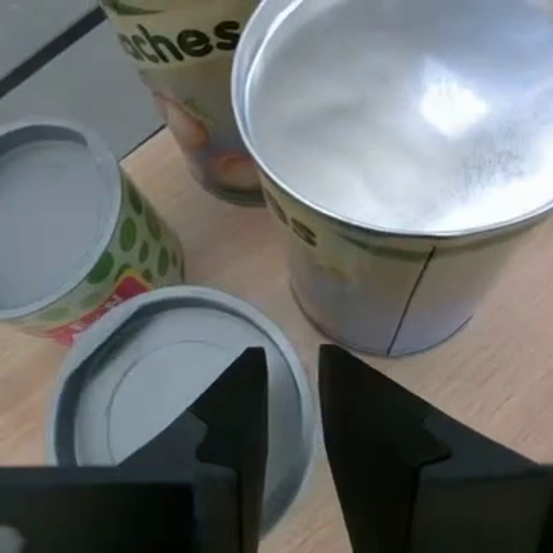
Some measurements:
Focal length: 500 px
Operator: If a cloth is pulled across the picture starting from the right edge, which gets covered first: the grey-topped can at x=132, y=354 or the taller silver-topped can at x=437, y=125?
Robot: the taller silver-topped can
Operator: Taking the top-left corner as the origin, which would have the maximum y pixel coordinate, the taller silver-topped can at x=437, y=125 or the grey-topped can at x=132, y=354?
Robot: the grey-topped can
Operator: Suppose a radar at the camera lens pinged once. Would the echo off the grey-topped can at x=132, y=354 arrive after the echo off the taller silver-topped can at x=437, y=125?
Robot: yes
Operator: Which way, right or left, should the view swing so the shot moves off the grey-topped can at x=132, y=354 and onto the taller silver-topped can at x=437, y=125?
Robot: right
